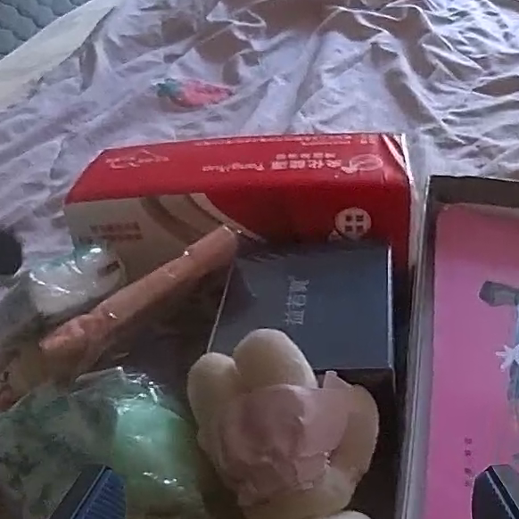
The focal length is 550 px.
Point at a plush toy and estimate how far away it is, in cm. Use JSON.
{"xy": [292, 440], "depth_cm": 18.5}
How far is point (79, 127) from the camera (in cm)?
47.8
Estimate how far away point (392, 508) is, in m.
0.209
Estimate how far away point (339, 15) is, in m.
0.574
